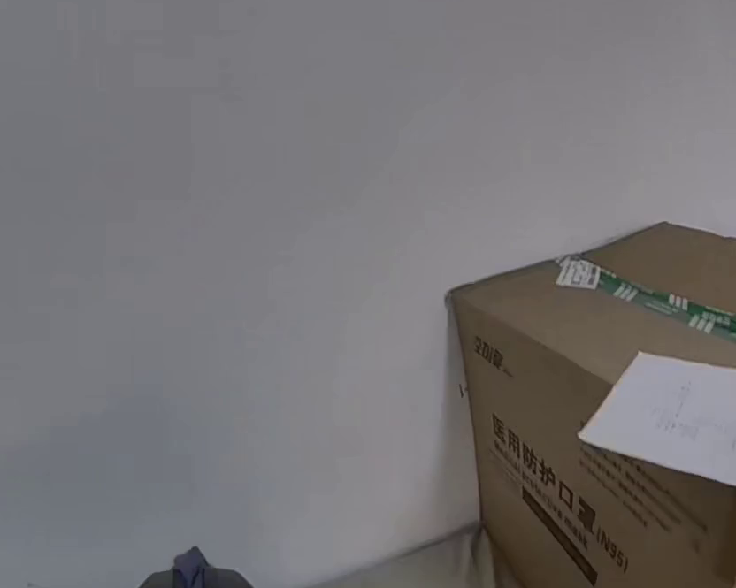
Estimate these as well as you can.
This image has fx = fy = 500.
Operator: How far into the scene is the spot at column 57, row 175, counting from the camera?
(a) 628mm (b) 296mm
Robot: a
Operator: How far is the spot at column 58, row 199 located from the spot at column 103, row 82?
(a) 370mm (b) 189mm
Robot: b
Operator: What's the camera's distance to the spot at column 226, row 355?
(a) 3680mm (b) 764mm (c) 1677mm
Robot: b
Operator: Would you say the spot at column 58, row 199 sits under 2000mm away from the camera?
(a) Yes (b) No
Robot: a
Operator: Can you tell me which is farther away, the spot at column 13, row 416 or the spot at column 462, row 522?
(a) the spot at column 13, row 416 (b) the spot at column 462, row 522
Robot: b
